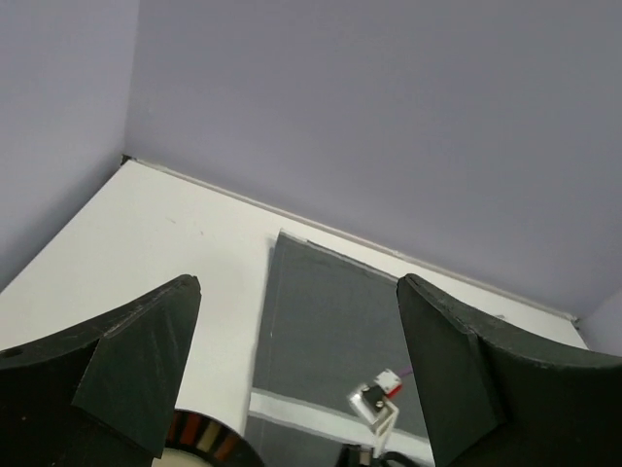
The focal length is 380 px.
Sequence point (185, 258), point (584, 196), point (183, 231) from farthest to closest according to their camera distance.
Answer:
point (584, 196)
point (183, 231)
point (185, 258)

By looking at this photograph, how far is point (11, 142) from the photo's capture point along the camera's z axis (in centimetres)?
41.2

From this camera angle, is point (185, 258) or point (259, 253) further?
point (259, 253)

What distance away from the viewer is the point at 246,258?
646 mm

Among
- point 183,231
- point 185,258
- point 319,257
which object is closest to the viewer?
point 185,258

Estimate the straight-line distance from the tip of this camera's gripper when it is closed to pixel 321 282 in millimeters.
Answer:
519

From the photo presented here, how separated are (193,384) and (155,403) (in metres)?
0.367

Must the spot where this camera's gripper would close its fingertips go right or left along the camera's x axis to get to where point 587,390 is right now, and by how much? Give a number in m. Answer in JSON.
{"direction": "right", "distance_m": 0.041}

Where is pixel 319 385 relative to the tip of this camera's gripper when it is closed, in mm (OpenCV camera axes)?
(13, 180, 359)

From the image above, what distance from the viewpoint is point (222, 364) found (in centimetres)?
47.9

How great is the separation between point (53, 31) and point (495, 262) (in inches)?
35.11

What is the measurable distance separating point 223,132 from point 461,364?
69.7 cm

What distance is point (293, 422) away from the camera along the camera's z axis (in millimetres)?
457

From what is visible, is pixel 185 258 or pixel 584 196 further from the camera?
pixel 584 196

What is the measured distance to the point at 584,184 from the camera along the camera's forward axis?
2.463 feet

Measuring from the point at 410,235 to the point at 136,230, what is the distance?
1.810 feet

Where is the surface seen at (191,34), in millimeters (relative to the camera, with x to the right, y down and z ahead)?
(-199, -334, 616)

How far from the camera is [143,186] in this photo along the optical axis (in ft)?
2.229

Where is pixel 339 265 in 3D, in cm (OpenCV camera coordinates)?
(4.9, 4.9, 72.3)

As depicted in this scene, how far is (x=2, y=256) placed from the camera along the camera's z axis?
1.528ft

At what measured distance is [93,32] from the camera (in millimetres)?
497

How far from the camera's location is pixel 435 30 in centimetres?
59.8

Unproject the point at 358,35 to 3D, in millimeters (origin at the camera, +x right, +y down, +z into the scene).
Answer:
(71, -327, 606)

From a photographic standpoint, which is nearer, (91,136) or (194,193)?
(91,136)

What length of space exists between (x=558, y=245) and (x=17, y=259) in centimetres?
99.8

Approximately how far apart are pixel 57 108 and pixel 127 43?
195 millimetres

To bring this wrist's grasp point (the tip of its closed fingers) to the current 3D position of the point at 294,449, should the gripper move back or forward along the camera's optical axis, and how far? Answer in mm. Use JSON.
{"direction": "forward", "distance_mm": 284}
